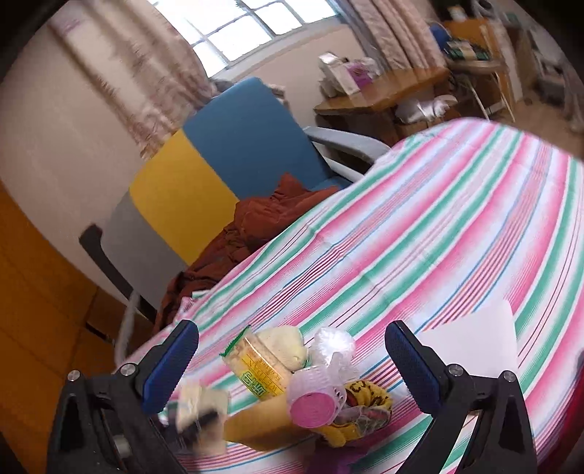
**Question:** Work out which of the spot at pixel [350, 106] and the spot at pixel [384, 73] is closer to the camera.
**Answer:** spot at pixel [350, 106]

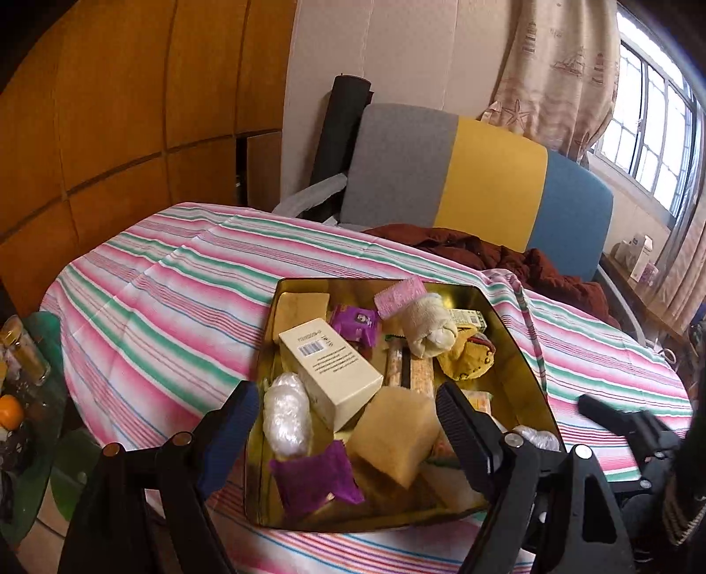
**Question:** Work out which of the spot at pixel [366, 221] and the spot at pixel [363, 242] is closer to the camera.
**Answer:** spot at pixel [363, 242]

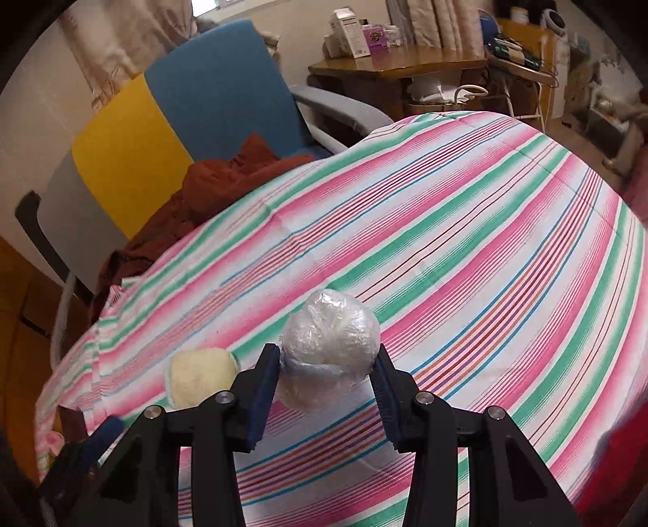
**Question:** Work out which of the spot at pixel [376, 224] and the spot at pixel [269, 162] is closer to the camera.
**Answer:** spot at pixel [376, 224]

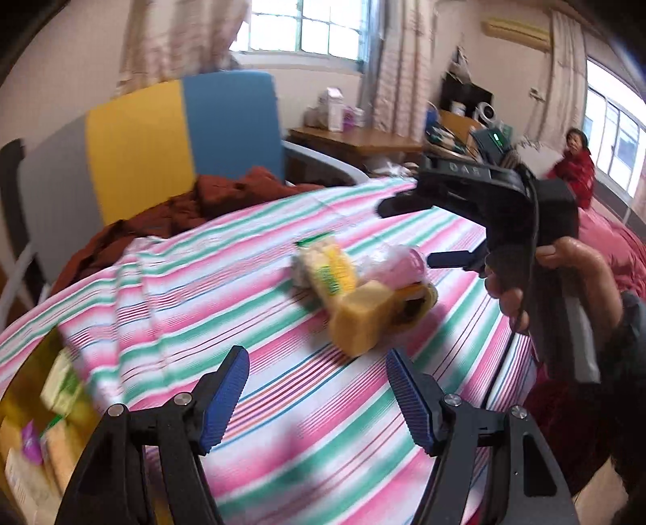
**Question:** Work out which of the spot at pixel [407, 334] and the spot at pixel [452, 201] is closer to the camera.
**Answer:** spot at pixel [452, 201]

